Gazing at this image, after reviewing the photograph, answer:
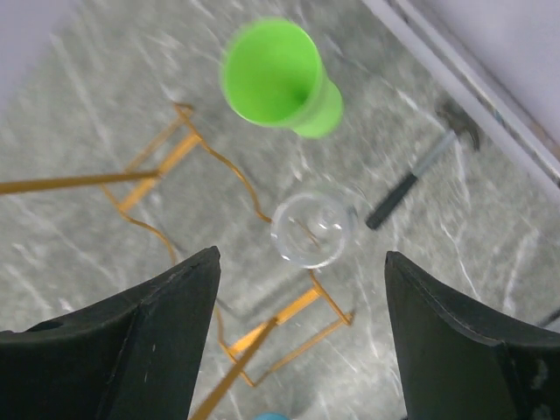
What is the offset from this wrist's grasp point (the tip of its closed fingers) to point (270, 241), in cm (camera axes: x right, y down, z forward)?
(-1.9, 2.4, 35.0)

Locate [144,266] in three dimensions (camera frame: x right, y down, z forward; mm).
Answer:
(-191, 80, 560)

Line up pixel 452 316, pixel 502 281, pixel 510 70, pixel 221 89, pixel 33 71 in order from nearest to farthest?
pixel 452 316 < pixel 510 70 < pixel 502 281 < pixel 221 89 < pixel 33 71

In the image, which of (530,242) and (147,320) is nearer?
(147,320)

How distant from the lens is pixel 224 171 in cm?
50.8

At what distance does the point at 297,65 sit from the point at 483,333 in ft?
1.067

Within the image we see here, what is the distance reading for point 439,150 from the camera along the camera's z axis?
42.1cm

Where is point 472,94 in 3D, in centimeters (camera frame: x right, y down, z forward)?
(22.1, -13.4, 41.6)

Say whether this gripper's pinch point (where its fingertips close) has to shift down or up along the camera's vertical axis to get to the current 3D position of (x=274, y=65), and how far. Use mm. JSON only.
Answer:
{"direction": "up", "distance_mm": 151}

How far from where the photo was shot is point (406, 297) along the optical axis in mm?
108

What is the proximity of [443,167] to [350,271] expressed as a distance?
0.554ft

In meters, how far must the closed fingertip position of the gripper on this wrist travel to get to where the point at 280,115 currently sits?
0.238

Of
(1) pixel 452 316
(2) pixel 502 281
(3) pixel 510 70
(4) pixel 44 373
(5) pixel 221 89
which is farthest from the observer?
(5) pixel 221 89

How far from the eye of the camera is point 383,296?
1.520 feet

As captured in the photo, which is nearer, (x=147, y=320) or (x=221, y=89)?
(x=147, y=320)

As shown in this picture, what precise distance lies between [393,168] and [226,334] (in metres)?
0.318

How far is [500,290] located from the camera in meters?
0.422

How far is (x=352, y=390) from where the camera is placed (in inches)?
19.24

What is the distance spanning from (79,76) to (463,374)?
0.623m

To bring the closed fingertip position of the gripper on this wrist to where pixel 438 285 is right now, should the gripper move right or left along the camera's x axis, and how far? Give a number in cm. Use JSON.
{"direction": "right", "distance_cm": 3.6}

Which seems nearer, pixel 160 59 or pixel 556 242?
pixel 556 242

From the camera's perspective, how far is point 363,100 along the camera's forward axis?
17.56 inches

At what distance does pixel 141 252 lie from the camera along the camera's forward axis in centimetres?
55.9

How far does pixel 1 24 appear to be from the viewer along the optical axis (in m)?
0.512

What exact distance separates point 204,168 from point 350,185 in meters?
0.196

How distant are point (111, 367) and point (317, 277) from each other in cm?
42.3

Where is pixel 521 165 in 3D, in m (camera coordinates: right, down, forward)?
(0.274, -0.050, 0.404)
